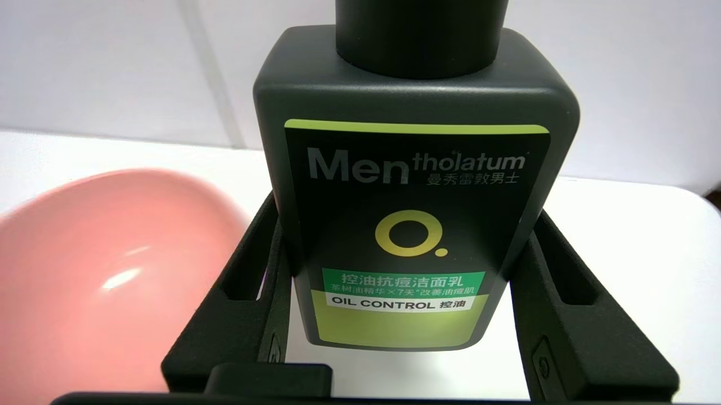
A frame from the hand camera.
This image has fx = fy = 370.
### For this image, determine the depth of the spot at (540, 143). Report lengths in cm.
7.0

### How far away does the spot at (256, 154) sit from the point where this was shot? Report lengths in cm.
33.2

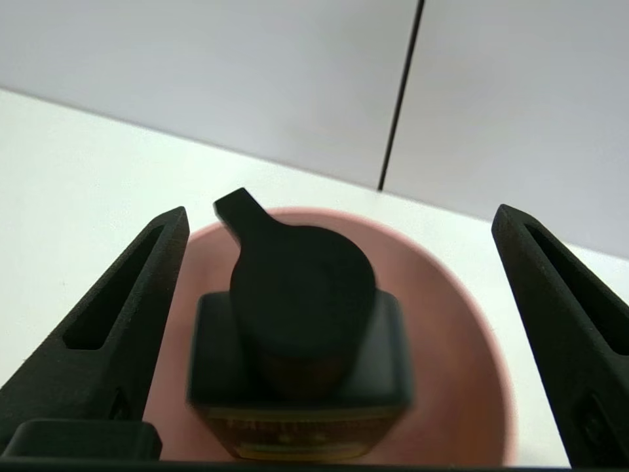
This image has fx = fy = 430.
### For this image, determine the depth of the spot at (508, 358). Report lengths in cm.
23.8

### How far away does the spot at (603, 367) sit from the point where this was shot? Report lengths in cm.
7.3

